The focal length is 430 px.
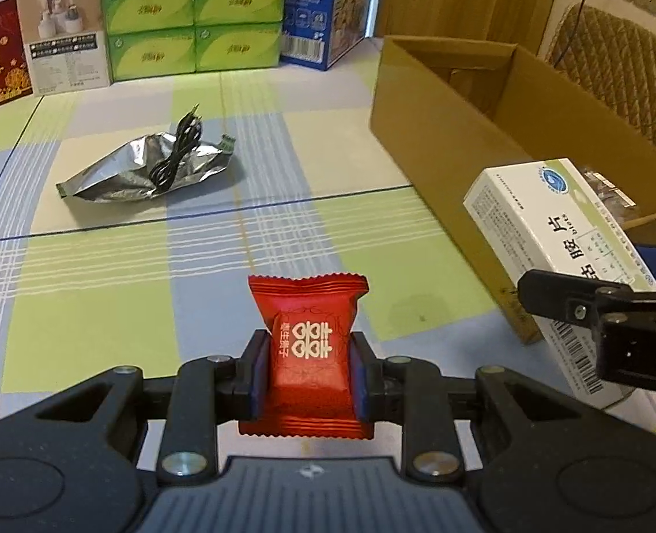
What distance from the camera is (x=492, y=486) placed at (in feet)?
0.181

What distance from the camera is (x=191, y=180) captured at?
15.74 inches

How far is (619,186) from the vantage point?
0.404 meters

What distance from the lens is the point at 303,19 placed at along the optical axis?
0.584m

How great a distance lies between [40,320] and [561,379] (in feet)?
1.414

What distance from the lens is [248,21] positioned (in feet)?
1.819

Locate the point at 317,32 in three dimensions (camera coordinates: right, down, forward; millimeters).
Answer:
(-14, -360, 595)

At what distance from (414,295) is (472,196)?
0.572ft

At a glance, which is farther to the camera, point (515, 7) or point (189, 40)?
point (515, 7)

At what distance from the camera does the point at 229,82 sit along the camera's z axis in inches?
23.07

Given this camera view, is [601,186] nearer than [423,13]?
Yes

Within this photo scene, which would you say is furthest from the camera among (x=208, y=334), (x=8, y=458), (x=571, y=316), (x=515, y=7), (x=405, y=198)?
(x=515, y=7)

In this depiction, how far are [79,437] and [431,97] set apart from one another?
39.6 cm

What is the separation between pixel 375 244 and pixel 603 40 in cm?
78.2

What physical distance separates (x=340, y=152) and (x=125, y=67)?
1.194 ft

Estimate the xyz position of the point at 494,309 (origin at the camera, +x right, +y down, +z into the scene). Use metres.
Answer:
(0.146, 0.039, 0.358)

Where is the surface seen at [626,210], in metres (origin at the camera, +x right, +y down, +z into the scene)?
(0.293, -0.049, 0.344)

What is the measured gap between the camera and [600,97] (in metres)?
0.749

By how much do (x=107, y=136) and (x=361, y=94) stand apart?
363 millimetres

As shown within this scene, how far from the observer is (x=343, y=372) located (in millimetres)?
134

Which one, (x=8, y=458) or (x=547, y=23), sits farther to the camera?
(x=547, y=23)

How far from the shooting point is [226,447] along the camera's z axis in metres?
0.251

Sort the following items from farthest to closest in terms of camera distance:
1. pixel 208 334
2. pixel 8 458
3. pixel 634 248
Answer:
pixel 208 334 > pixel 634 248 > pixel 8 458
